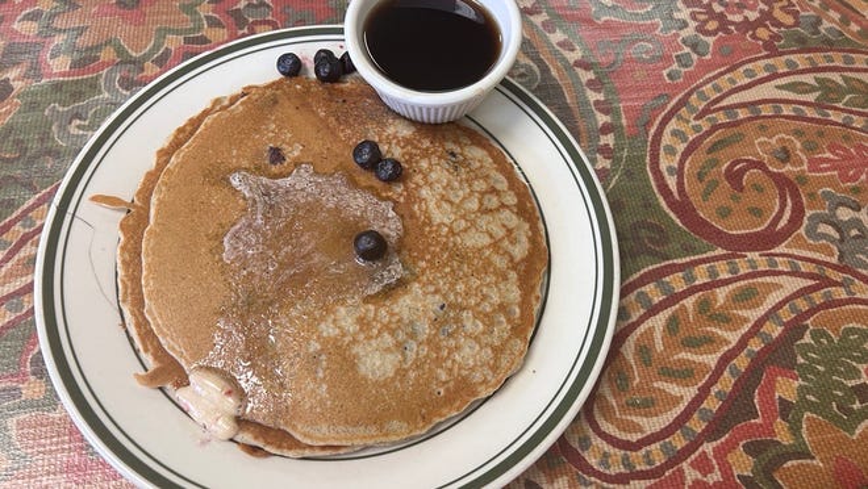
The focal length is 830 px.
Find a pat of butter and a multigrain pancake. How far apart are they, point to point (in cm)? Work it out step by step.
Pat of butter: at (211, 402), depth ≈ 36.8 cm
Multigrain pancake: at (304, 280), depth ≈ 38.7 cm
Gap across the image ≈ 6.6 cm
Depth gap = 38.7 − 36.8 = 1.9 cm
Total distance = √(gap across the image² + depth gap²) = √(6.6² + 1.9²) = 6.9 cm
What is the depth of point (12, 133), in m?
0.450
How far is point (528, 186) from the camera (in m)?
0.430
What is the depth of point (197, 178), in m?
0.406
